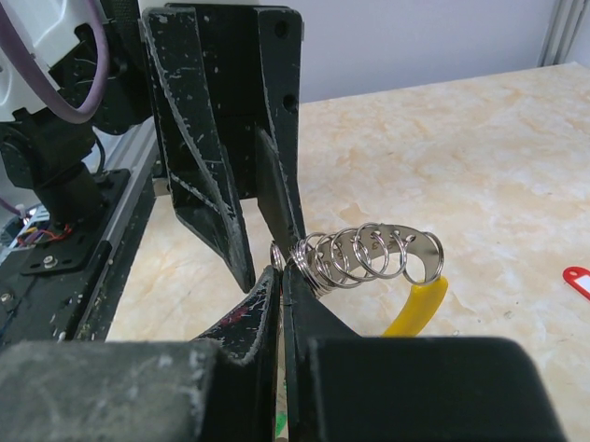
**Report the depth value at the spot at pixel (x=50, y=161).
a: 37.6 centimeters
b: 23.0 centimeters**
a

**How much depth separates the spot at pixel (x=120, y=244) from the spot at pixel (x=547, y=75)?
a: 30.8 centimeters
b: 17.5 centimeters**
b

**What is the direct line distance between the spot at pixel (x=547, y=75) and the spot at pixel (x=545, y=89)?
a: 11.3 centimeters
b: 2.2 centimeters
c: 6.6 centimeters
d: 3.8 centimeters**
c

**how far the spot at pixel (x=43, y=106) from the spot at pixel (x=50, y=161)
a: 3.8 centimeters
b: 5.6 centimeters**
b

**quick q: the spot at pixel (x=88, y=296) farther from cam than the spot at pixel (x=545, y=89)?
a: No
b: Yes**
a

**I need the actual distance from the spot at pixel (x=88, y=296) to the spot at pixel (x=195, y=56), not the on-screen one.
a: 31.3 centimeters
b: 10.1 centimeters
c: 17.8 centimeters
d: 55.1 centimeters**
a

